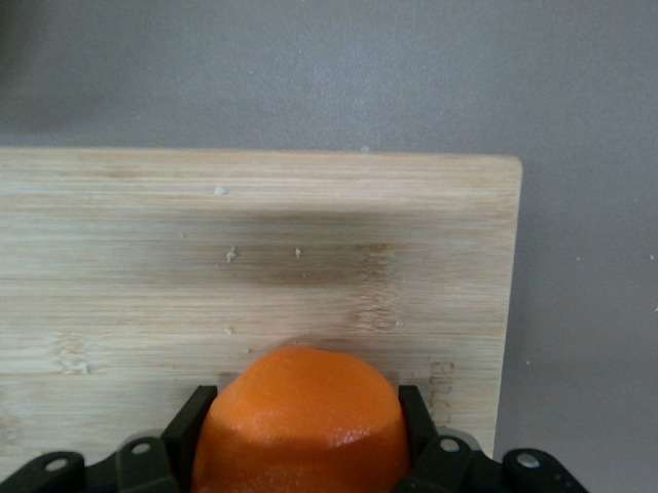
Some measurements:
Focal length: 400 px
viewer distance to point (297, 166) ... 0.149 metres
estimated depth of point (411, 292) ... 0.159 metres
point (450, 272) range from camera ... 0.158 metres
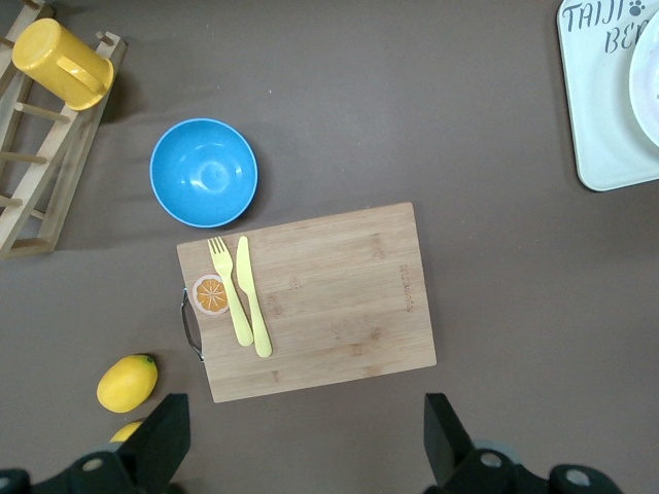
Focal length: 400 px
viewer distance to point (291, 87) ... 0.533 metres
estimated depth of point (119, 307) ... 0.572 metres
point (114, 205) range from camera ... 0.553 metres
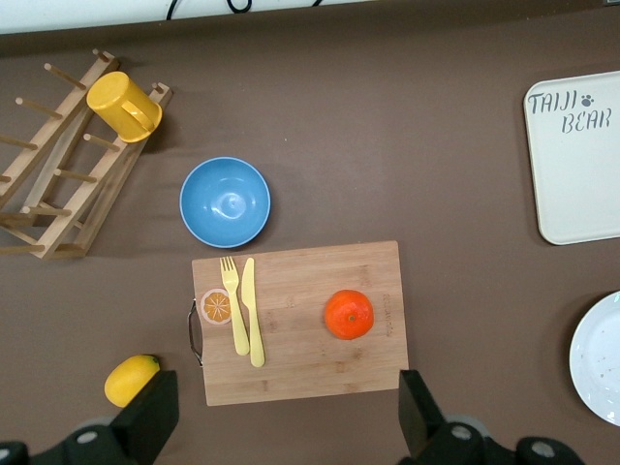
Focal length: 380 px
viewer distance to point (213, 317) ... 0.595 metres
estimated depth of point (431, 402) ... 0.123 metres
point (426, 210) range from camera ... 0.610 metres
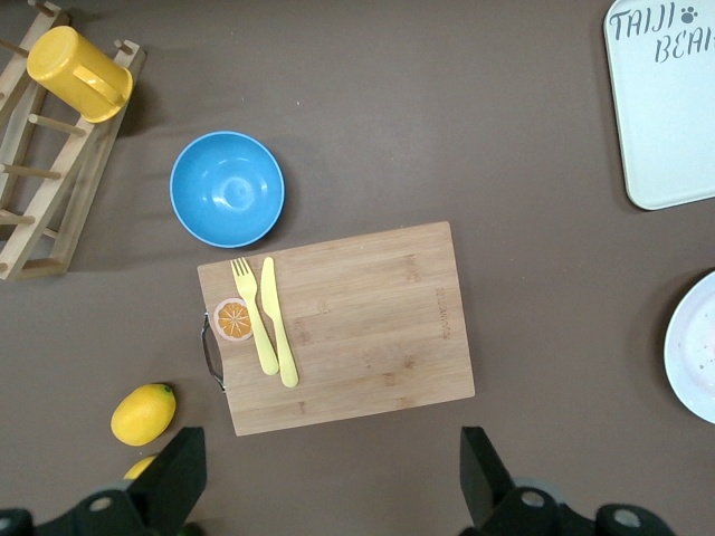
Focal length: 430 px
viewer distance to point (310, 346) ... 0.569 metres
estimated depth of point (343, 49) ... 0.536 metres
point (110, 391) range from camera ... 0.590 metres
